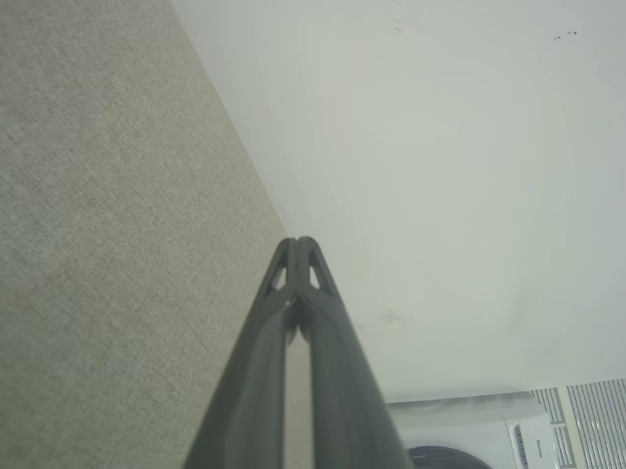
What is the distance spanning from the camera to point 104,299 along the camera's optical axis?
169 mm

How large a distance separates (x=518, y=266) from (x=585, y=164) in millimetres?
278

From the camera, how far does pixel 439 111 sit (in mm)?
576

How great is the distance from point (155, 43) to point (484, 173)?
0.620 m

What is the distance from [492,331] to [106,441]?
103.1 cm

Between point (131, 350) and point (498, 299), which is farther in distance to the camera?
point (498, 299)

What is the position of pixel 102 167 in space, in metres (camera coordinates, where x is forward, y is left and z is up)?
(0.182, 0.123, 0.039)

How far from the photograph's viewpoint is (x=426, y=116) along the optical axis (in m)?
0.583

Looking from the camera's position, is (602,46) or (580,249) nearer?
(602,46)

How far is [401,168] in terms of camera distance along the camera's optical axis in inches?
25.57

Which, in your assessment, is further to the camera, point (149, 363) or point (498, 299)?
point (498, 299)

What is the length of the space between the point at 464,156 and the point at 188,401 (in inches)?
24.56

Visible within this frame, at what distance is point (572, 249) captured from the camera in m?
0.749

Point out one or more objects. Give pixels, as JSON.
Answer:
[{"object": "white appliance", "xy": [480, 430]}]

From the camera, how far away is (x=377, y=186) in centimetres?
67.7

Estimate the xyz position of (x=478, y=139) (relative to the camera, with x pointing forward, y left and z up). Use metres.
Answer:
(0.604, -0.318, 0.184)

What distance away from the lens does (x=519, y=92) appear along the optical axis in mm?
548

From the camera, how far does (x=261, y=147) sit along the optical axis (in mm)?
639
